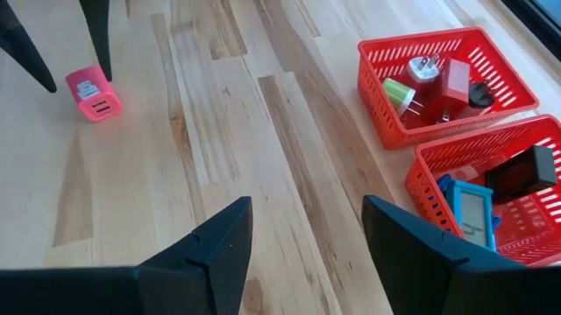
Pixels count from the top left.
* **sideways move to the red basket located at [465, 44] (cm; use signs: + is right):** 19.6
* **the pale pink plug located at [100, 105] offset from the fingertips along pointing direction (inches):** 7.0
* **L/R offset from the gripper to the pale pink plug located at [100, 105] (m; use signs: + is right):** -0.192
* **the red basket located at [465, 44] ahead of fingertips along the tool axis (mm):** 255
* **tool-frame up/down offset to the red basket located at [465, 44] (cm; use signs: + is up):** 6.3
